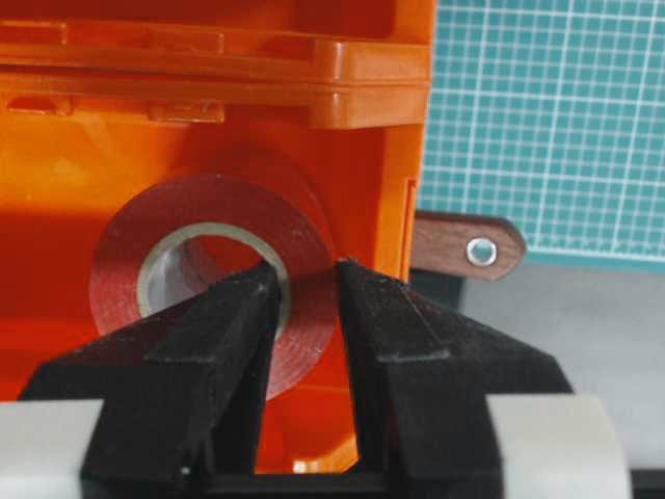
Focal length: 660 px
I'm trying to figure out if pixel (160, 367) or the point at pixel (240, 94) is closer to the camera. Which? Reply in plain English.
Pixel (160, 367), by the look of it.

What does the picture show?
A black gripper is positioned over a roll of red tape in an orange container, with a wooden handle and a teal grid mat beside it.

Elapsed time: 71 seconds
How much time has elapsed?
71 seconds

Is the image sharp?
No, the image looks somewhat soft and slightly blurry.

